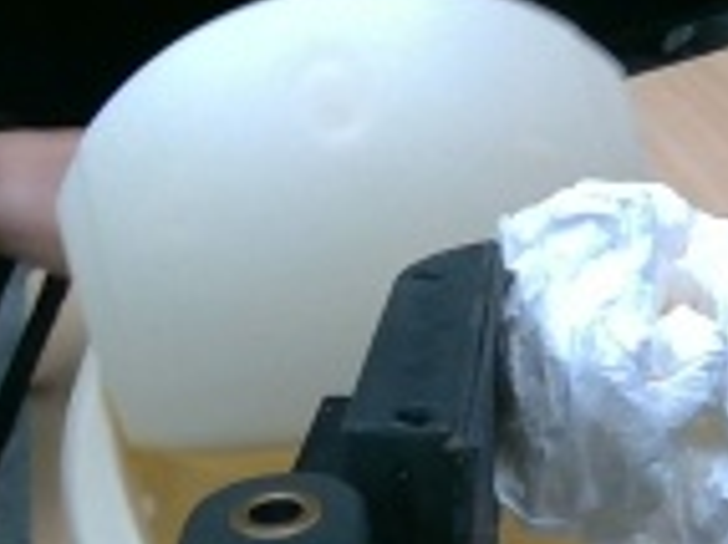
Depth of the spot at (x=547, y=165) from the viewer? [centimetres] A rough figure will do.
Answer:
Approximately 16 cm.
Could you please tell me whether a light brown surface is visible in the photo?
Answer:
Yes, a light brown surface is visible at the upper right.
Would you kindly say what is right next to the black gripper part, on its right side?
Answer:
A crumpled, shiny white wad is right next to the gripper part on its right side.
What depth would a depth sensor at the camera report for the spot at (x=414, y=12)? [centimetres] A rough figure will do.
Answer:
Around 16 cm.
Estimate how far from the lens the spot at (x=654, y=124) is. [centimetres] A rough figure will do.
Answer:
Estimated at 56 cm.
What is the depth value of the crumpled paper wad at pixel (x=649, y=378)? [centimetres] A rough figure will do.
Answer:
Roughly 9 cm from the viewpoint.
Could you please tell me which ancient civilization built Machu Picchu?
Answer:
Machu Picchu was built by the Inca civilization.
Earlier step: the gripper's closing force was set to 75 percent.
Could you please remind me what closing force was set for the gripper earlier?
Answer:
The gripper's closing force was set to 75 percent.
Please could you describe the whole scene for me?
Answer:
This is a blurry close-up with a black gripper part in the foreground and a crumpled white wad beside it on the right. Behind them is a large, smooth, whitish curved object that looks like plastic. A light brown surface shows at the upper right, and some dark areas fill the background.
